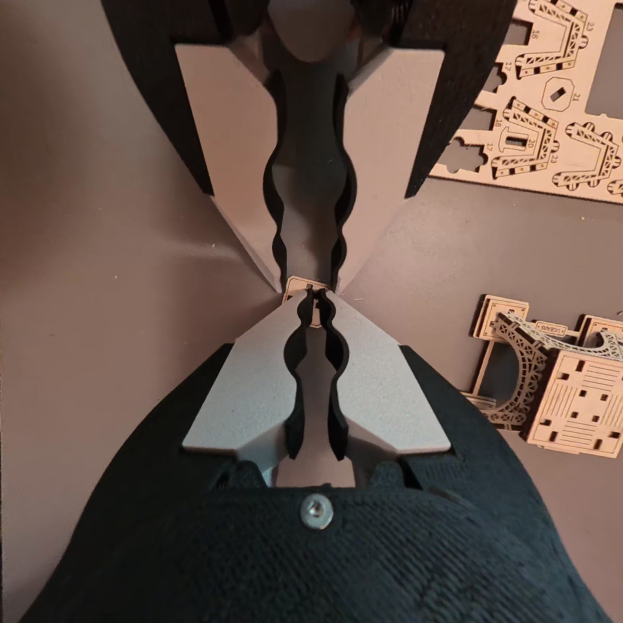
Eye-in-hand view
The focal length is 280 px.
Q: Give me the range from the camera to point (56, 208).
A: 15.3 cm.
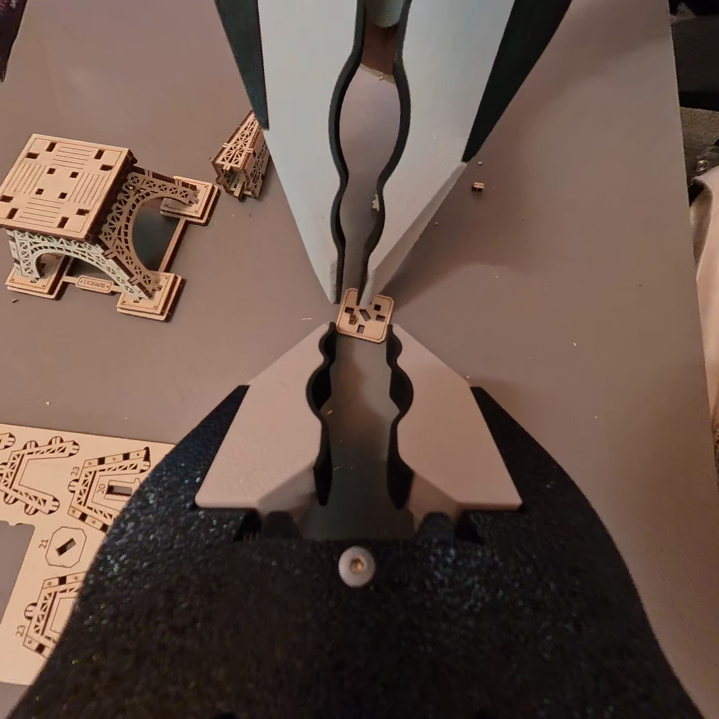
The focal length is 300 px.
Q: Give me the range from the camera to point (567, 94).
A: 19.6 cm.
